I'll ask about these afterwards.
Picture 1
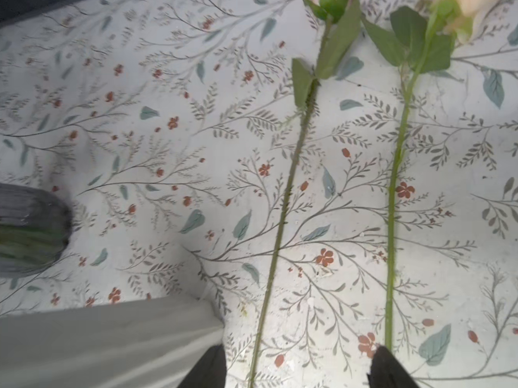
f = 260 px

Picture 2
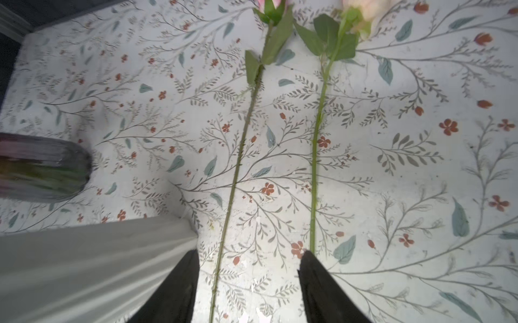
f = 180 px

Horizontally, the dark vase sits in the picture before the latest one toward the left.
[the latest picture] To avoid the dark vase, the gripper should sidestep right.
